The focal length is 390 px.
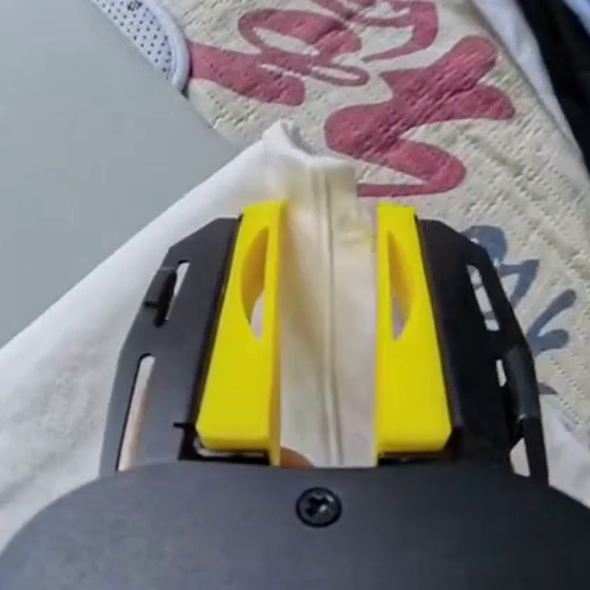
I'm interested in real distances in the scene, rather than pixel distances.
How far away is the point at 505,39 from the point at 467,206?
14.6 centimetres

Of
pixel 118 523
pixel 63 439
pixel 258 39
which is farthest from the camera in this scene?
pixel 258 39

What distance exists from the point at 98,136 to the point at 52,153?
0.112ft

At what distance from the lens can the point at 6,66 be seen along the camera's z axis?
0.218 metres

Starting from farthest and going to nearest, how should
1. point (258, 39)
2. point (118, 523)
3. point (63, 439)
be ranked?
point (258, 39)
point (63, 439)
point (118, 523)

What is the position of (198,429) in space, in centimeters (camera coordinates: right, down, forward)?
(-1.8, 2.5, 7.1)

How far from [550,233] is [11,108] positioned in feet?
1.301

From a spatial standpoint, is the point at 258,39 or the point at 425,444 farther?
the point at 258,39

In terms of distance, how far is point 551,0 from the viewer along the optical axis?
0.191 meters

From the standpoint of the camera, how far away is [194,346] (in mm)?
82

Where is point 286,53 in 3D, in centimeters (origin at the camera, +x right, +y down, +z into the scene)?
(-0.9, -17.1, 24.7)

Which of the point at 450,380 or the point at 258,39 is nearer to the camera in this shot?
the point at 450,380

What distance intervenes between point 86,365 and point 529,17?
38.1 centimetres

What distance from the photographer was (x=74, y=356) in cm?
18.5

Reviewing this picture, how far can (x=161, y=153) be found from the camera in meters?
0.217

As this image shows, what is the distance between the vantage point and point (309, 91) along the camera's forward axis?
24.8 cm

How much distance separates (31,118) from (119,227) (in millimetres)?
110

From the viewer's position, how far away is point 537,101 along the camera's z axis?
9.81 inches

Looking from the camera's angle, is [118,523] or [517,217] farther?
[517,217]

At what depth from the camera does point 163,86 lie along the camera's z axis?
0.725ft

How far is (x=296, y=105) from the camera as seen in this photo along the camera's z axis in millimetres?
247

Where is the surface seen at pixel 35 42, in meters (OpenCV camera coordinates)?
(-0.204, -0.175, 0.220)

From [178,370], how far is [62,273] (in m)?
0.174
